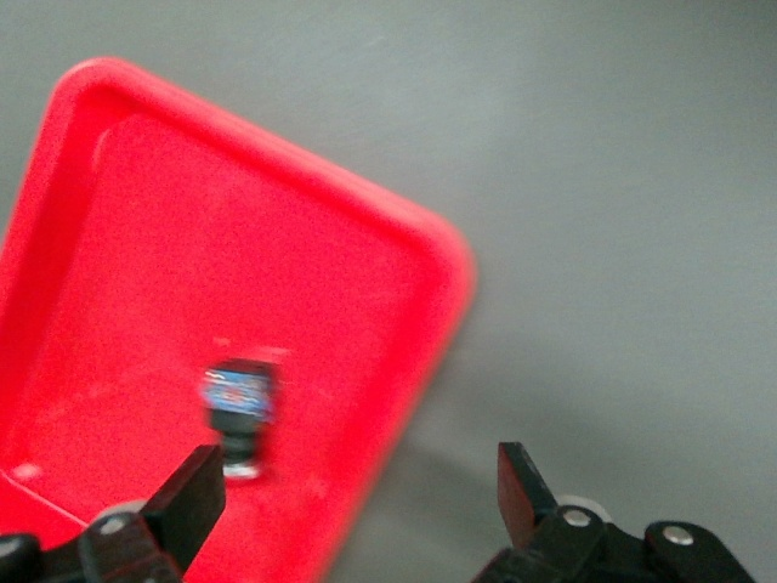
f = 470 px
What lateral offset separates the red tray near (x=179, y=242) from the gripper's fingertips?
Answer:
left: 12.7 centimeters
I need the approach-axis distance from the fingertips to the red tray near (x=179, y=242).
Answer:
around 14.5 centimeters
